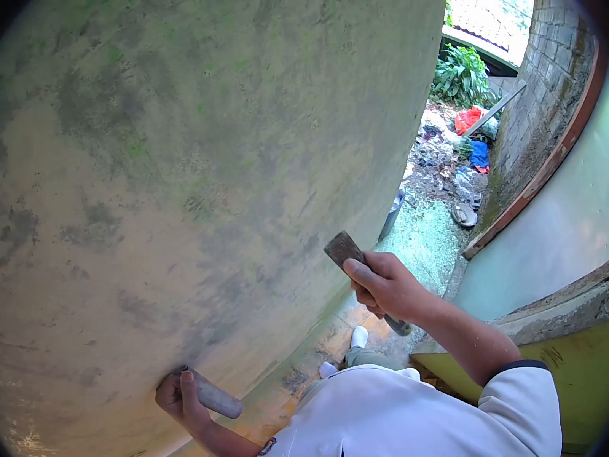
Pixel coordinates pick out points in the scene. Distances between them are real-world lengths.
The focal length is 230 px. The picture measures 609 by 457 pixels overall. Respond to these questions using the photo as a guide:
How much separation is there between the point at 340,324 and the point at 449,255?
1.00m

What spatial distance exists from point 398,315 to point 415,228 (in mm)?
1666

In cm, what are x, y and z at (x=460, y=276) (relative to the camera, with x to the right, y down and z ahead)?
(116.5, 34.0, 143.2)

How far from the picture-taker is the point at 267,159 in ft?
0.54

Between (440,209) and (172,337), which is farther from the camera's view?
(440,209)

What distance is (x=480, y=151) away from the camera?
187.4cm

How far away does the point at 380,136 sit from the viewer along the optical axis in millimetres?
299

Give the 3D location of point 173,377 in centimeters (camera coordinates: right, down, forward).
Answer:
(-17.3, 19.5, 22.5)

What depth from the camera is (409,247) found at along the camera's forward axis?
5.309 ft

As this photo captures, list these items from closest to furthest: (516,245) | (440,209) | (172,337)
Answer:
1. (172,337)
2. (516,245)
3. (440,209)

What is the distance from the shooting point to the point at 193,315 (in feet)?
0.68

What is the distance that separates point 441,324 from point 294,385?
1282 mm

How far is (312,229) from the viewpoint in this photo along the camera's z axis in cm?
31.8

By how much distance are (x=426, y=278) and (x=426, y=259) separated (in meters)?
0.15

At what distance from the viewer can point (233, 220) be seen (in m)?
0.18

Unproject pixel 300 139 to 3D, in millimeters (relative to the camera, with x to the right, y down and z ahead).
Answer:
(-3, -72, 179)

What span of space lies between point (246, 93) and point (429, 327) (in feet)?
1.01

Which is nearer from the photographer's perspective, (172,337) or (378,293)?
(172,337)

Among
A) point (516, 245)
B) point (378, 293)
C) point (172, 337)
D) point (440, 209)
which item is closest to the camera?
point (172, 337)

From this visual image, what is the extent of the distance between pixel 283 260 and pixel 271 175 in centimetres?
14.8

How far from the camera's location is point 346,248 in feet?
0.94

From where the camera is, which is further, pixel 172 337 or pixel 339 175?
pixel 339 175

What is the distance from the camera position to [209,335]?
0.26 metres
